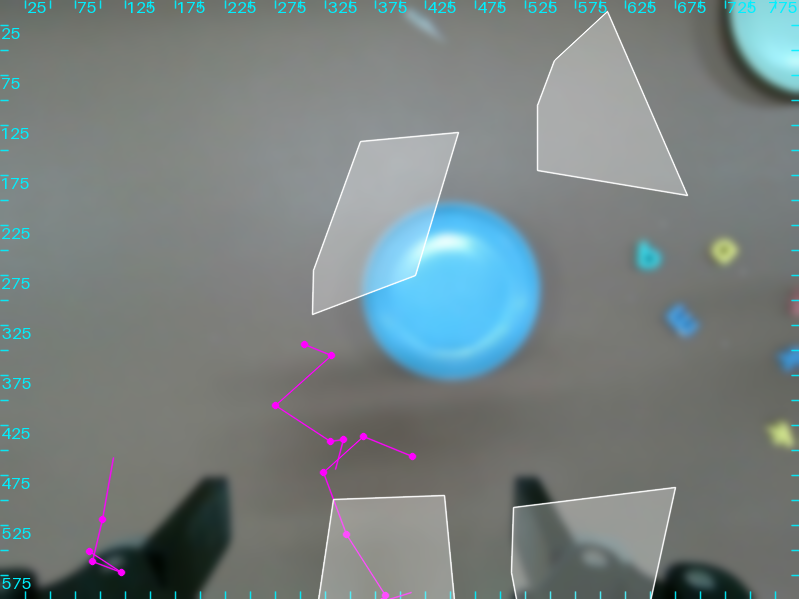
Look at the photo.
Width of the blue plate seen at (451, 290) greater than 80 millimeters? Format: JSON {"result": true}
